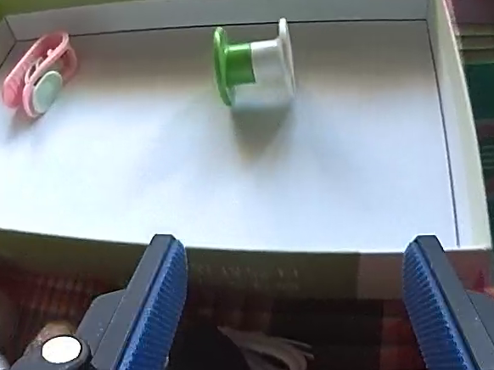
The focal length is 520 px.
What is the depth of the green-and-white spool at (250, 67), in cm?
20.9
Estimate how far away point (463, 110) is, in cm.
17.4
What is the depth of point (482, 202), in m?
0.143
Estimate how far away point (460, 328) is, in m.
0.079
